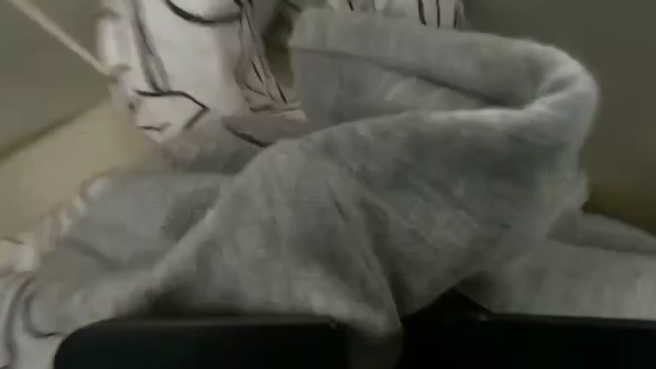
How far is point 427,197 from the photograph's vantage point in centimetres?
7.6

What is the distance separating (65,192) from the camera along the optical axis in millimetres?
156

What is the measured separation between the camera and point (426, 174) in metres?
0.07

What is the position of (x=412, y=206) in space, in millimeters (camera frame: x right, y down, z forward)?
(18, 5, 76)

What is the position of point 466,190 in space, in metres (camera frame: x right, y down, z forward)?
(0.030, 0.001, 0.077)

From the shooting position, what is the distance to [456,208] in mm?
77

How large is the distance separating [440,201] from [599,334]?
0.140 feet

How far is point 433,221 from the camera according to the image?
7.7 centimetres

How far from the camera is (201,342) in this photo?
0.03 m

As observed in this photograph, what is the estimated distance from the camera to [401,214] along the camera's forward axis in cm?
7.6

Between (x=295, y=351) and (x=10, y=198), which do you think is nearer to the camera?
(x=295, y=351)

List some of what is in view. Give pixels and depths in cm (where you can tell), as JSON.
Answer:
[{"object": "light grey garment", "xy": [407, 194], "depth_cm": 7.6}, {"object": "black-and-white patterned garment", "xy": [204, 40]}]

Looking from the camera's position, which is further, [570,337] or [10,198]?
[10,198]

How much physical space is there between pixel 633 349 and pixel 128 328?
0.05 meters

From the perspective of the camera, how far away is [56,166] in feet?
0.52
